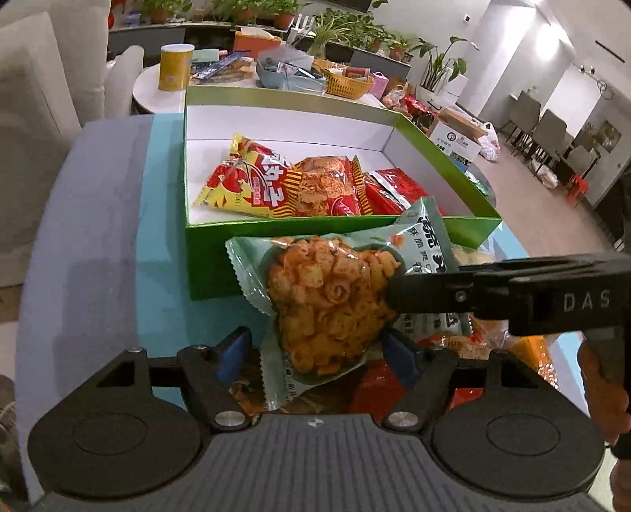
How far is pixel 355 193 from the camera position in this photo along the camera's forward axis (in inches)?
9.28

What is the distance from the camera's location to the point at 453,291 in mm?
103

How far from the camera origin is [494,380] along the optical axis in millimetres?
70

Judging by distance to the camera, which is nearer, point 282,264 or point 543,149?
point 282,264

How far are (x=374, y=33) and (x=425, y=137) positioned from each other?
2.320 m

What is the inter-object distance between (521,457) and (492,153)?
2937 millimetres

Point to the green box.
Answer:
[221, 252]

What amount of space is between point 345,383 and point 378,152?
1.070 feet

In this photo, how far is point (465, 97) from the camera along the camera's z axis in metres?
3.184

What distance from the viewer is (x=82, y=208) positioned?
0.191 m

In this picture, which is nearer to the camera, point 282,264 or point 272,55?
point 282,264

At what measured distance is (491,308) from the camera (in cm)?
9.0

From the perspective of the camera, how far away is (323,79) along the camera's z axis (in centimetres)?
70.3

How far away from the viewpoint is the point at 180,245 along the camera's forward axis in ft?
0.667

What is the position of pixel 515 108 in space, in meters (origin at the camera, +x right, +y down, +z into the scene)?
(2.641, -2.051, 2.802)

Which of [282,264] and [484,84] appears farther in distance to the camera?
[484,84]

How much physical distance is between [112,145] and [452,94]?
10.657 ft

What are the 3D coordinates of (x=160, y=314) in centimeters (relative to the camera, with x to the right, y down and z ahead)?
(-9.7, 3.2, 16.6)
